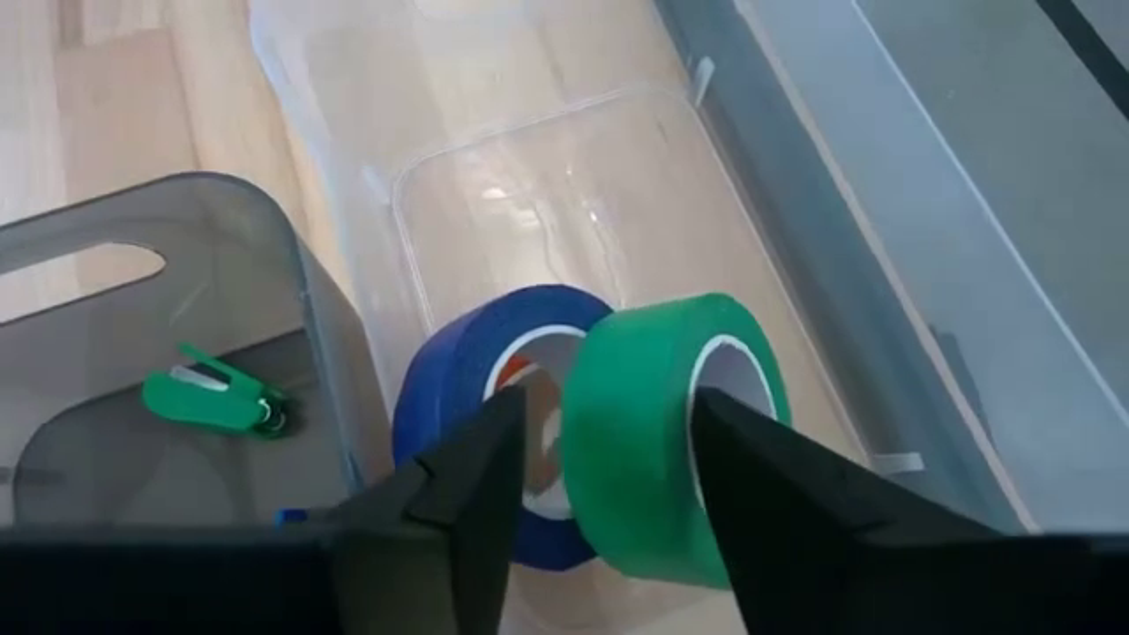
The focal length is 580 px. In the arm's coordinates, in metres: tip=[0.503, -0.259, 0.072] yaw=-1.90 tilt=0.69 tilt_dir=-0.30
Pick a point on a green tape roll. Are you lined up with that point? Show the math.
Green tape roll: pixel (657, 441)
Where the gripper would land, going straight down: (617, 415)
Error right in the picture ≈ 0.007 m
Error up in the picture ≈ -0.005 m
Picture right, in the arm's axes = (cos(yaw), sin(yaw)) = (cos(-1.90), sin(-1.90)) = (-0.323, -0.946)
Picture up, in the arm's axes = (-sin(yaw), cos(yaw)) = (0.946, -0.323)
Move = error right × picture right + error up × picture up = 0.007 × (-0.323, -0.946) + (-0.005) × (0.946, -0.323) = (-0.007, -0.005) m
Target = tip + move = (0.503, -0.259) + (-0.007, -0.005) = (0.496, -0.264) m
Distance to move = √((-0.007)² + (-0.005)²) = 0.009 m
Lined up (within 0.02 m)? 0.009 < 0.02, so yes
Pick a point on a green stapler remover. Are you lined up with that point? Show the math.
Green stapler remover: pixel (217, 392)
Where the gripper would land, going straight down: (617, 415)
Error right in the picture ≈ -0.115 m
Error up in the picture ≈ 0.016 m
Picture right, in the arm's axes = (cos(yaw), sin(yaw)) = (cos(-1.90), sin(-1.90)) = (-0.323, -0.946)
Picture up, in the arm's axes = (-sin(yaw), cos(yaw)) = (0.946, -0.323)
Move = error right × picture right + error up × picture up = -0.115 × (-0.323, -0.946) + 0.016 × (0.946, -0.323) = (0.052, 0.104) m
Target = tip + move = (0.503, -0.259) + (0.052, 0.104) = (0.555, -0.155) m
Distance to move = √(0.052² + 0.104²) = 0.116 m
Lined up (within 0.02 m)? 0.116 ≥ 0.02, so no
